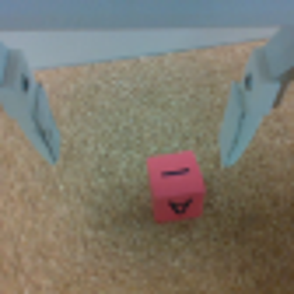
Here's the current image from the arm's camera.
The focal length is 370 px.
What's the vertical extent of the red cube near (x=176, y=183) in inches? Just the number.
1.4

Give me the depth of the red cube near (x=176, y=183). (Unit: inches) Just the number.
9.6

